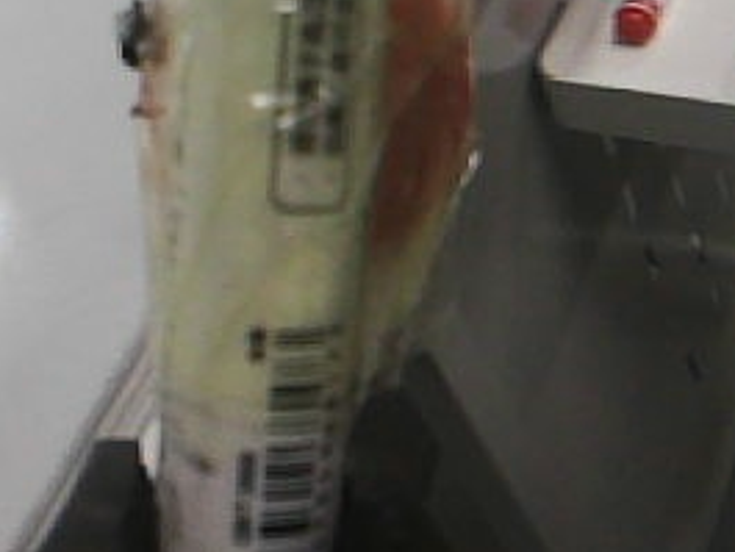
Compare the depth of the spot at <353, 37> and the spot at <128, 470>; which is closer to the camera?
=> the spot at <353, 37>
Which is further off, the spot at <45, 273> or the spot at <711, 48>?
=> the spot at <711, 48>
The spot at <223, 217> or the spot at <59, 253>: which one is farther away from the camera?
=> the spot at <59, 253>
Work out how far the spot at <214, 228> is from the camera's viewpoint.
=> 84 millimeters
